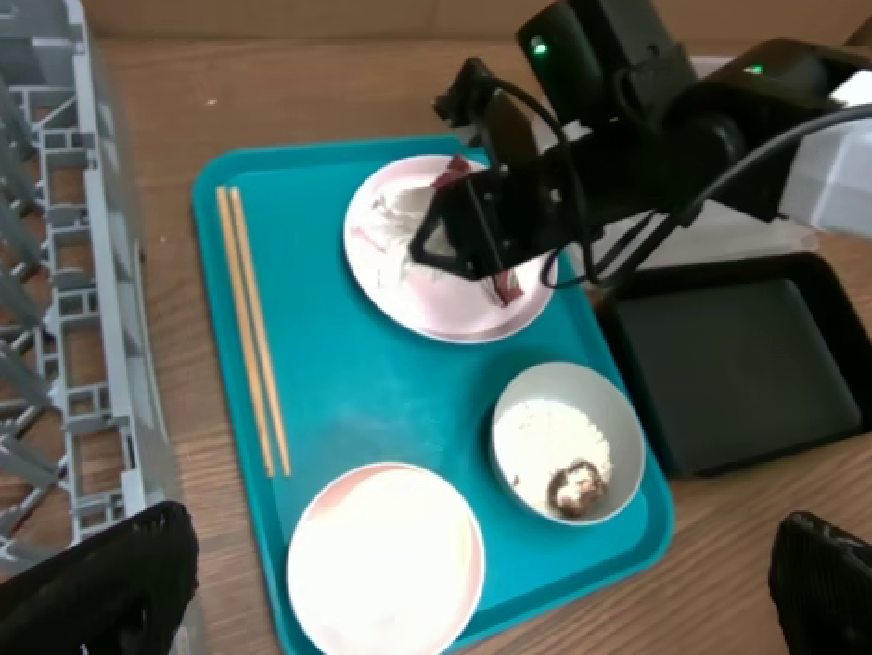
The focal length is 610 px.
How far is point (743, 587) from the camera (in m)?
0.482
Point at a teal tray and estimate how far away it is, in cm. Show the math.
Location: (386, 392)
Edge pixels: (234, 423), (604, 342)
Size in the image = sqrt((604 - 234)^2 + (423 - 342)^2) = 379 px
True size: about 30.2 cm
Distance = focal length * true size / size in the image = 610 * 30.2 / 379 = 48.6 cm
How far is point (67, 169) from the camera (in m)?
0.459
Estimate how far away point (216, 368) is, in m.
0.434
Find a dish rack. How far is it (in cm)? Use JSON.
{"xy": [62, 405], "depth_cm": 37.7}
